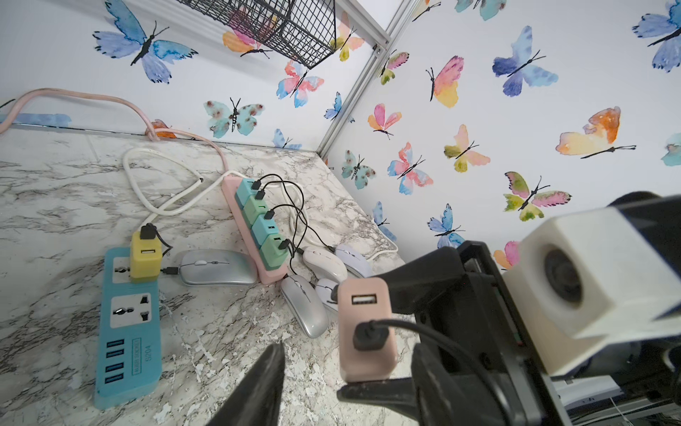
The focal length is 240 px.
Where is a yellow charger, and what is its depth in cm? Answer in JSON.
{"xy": [145, 258], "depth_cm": 26.5}
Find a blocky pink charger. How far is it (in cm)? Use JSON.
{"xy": [367, 364], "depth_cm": 10.8}
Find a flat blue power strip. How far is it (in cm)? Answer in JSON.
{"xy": [129, 331], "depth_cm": 25.3}
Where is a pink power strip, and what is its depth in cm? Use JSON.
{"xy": [250, 228], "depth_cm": 43.3}
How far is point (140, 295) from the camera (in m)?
0.278
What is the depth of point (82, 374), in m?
0.236
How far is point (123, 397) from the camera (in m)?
0.229
